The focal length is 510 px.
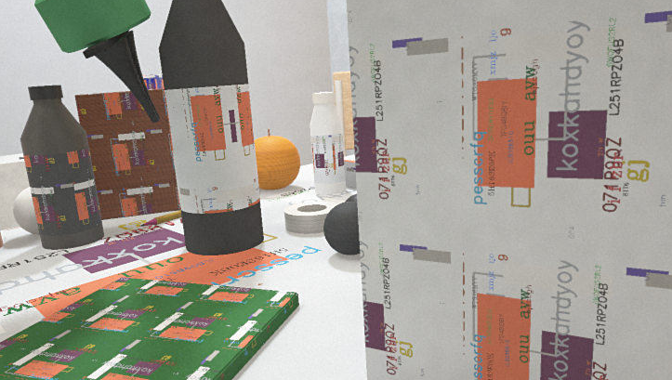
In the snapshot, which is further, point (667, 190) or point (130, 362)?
point (130, 362)

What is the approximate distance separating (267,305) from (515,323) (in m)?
0.169

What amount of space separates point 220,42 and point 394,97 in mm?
266

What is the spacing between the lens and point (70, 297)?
387 mm

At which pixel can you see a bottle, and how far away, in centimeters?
(327, 145), 67.0 centimeters

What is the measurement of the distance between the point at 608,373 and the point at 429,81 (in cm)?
13.1

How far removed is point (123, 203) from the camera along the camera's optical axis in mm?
628

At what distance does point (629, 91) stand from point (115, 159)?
572 mm

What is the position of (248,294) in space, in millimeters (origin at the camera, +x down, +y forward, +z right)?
(72, 350, -60)

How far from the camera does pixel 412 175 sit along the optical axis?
0.713 feet

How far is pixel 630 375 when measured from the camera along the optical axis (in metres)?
0.194

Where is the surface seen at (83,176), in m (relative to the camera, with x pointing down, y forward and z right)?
(-0.014, 0.517, -0.258)

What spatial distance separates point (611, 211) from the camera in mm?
185

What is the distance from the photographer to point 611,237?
187mm

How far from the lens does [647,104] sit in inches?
6.84

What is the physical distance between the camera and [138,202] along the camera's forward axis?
2.075ft
